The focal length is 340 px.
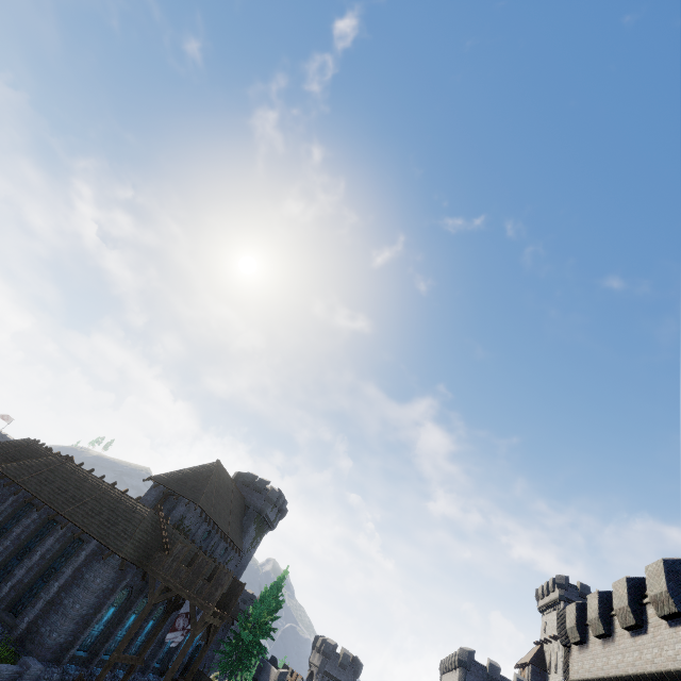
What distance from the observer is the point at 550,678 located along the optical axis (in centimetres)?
4738

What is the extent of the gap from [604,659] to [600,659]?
0.47m

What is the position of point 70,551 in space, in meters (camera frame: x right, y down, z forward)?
(-18.79, 14.71, 23.72)

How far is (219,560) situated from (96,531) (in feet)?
69.9

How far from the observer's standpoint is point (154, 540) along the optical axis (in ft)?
88.2

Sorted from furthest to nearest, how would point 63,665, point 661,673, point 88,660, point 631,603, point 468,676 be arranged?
point 468,676, point 88,660, point 63,665, point 631,603, point 661,673

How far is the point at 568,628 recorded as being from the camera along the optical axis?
65.3ft

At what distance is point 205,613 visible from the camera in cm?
2216

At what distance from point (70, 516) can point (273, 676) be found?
4823 centimetres

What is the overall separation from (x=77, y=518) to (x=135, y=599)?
7449 millimetres

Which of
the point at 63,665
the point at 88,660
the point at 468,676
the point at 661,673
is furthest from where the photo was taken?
the point at 468,676

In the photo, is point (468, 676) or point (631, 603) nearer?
point (631, 603)

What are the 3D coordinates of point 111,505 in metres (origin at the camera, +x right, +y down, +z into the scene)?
(-17.89, 12.91, 26.56)

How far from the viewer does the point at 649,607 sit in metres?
14.5

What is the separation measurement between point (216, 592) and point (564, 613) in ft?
73.7

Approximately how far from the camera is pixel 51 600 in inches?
850

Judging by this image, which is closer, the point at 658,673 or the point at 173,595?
the point at 658,673

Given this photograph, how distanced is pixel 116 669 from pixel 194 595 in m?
10.1

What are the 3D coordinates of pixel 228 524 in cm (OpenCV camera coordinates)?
(-1351, 2208, 4097)

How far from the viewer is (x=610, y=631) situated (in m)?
16.7

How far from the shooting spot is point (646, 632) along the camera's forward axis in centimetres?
1434

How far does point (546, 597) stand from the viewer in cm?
5497

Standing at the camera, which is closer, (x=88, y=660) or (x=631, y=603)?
(x=631, y=603)
